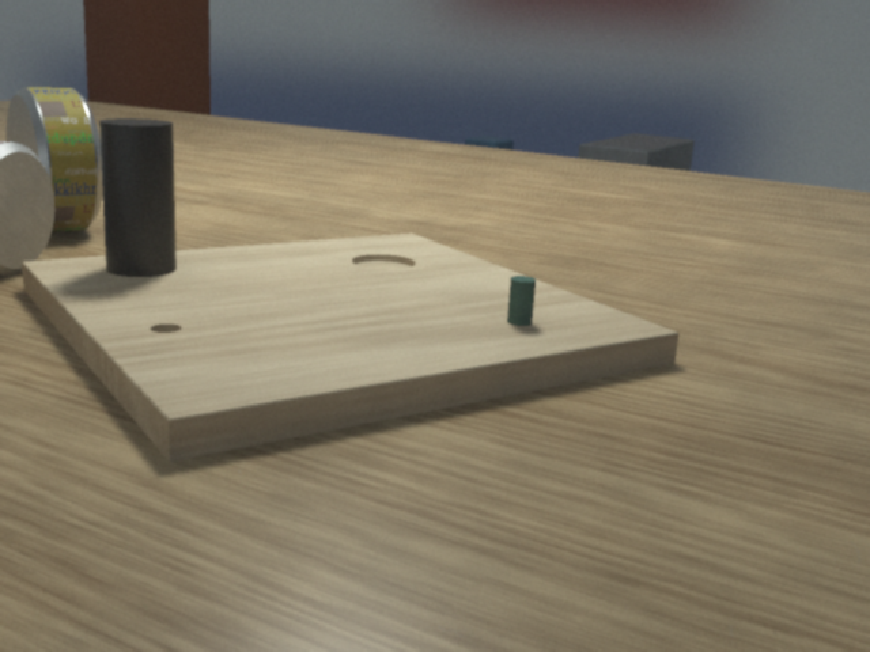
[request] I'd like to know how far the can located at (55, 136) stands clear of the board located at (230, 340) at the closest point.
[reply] 9.3 cm
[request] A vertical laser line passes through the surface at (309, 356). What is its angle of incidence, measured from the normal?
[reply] 0°
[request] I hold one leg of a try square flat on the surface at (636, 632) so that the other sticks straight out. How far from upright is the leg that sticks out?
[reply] 0°
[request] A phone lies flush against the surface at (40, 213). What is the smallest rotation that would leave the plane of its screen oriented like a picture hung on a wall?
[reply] 0°
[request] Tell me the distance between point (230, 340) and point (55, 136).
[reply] 24.9 cm
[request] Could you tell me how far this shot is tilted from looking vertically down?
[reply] 73°
